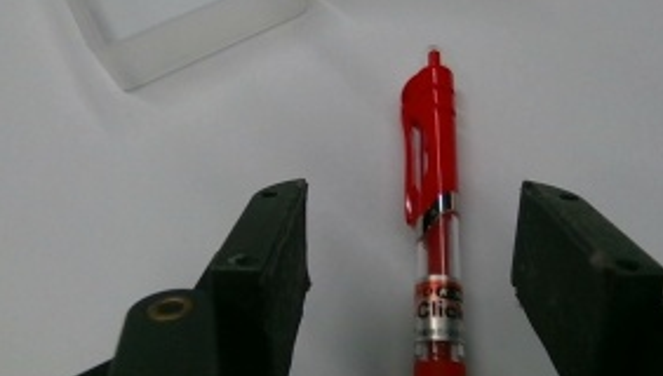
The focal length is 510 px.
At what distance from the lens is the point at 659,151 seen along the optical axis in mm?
144

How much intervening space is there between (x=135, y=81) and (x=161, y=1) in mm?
40

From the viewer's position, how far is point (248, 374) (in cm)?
7.4

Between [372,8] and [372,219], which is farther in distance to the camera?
[372,8]

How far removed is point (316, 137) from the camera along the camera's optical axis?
15.7 centimetres

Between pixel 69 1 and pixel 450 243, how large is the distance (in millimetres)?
168

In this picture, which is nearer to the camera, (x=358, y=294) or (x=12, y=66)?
(x=358, y=294)

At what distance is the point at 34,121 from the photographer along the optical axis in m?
0.17

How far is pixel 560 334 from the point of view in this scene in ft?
0.26

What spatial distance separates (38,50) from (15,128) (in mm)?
33

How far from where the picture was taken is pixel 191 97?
169 mm

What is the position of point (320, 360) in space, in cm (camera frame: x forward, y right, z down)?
(12.6, -0.2, 4.2)

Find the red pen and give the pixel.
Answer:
(438, 287)

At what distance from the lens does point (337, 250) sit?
14.0cm

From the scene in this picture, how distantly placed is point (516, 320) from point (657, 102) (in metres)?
0.09

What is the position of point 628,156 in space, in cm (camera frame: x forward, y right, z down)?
(14.4, 8.7, -0.9)

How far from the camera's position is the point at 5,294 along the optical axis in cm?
14.2

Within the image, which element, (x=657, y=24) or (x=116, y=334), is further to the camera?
(x=657, y=24)
